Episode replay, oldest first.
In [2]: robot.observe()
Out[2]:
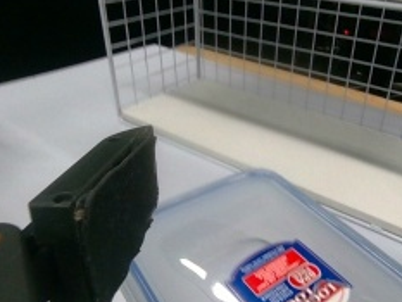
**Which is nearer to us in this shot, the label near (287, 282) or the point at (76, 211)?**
The point at (76, 211) is nearer the lens.

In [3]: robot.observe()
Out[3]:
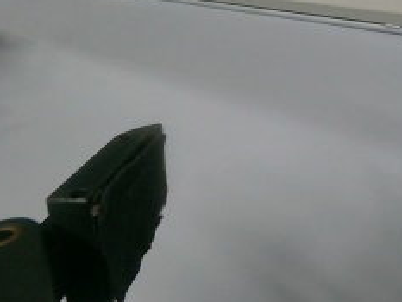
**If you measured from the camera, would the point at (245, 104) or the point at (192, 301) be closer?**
The point at (192, 301) is in front.

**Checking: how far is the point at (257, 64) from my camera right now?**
Maybe 24.2 cm.

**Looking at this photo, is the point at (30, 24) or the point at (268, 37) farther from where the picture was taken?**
The point at (30, 24) is the farther one.

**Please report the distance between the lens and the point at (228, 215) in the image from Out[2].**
It's roughly 23.9 cm from the lens.

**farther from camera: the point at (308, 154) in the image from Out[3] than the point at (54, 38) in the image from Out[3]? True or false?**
False.

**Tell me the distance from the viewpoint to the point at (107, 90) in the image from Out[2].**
Around 58.8 cm.

